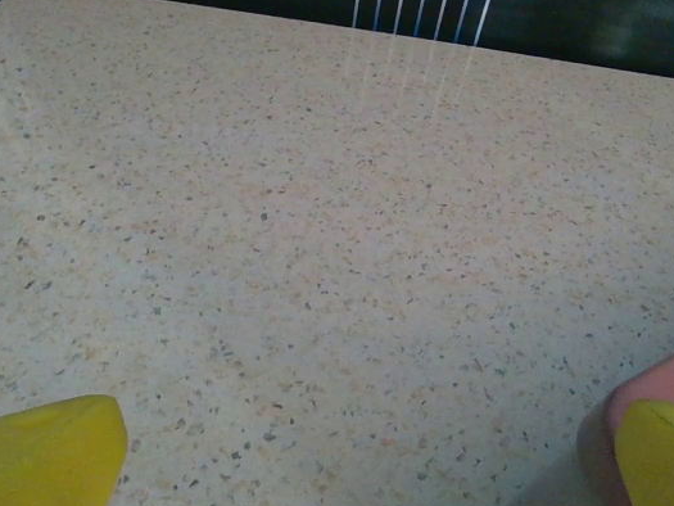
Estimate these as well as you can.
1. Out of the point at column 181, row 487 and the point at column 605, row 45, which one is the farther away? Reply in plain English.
Farther: the point at column 605, row 45
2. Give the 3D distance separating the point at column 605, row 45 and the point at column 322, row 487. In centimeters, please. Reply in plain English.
Best guess: 45.9 cm.
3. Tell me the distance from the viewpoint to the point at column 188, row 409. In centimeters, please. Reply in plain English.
It's 17.6 cm away.
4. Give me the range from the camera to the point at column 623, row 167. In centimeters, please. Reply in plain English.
The depth is 31.9 cm.
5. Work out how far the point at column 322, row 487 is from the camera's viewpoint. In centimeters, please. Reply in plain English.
Somewhere near 16.3 cm.
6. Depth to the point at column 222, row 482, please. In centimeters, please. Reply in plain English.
Depth: 16.1 cm.
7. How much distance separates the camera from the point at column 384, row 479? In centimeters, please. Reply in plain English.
16.7 cm or so.
